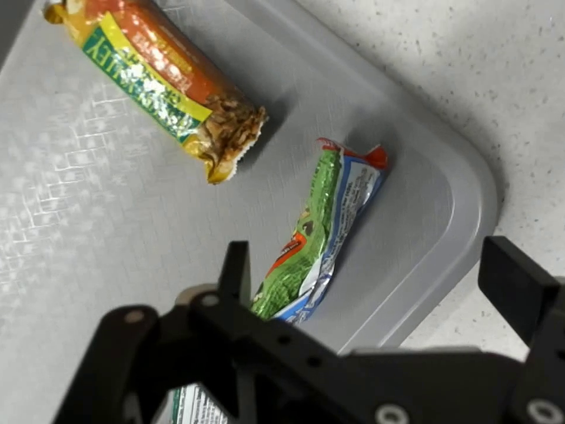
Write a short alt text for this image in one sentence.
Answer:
A black gripper reaches over packaged snacks on a grey tray.
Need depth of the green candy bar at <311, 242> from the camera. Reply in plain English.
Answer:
The distance from the camera to the green candy bar at <311, 242> comes out to 9.5 in.
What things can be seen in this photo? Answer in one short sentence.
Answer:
Wrapped snack bars, a grey tray, a speckled pale surface and a black gripper are in view.
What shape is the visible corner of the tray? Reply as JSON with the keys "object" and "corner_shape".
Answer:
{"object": "tray", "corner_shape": "rounded"}
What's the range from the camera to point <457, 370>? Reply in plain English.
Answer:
The distance from the camera to point <457, 370> is 3.5 in.
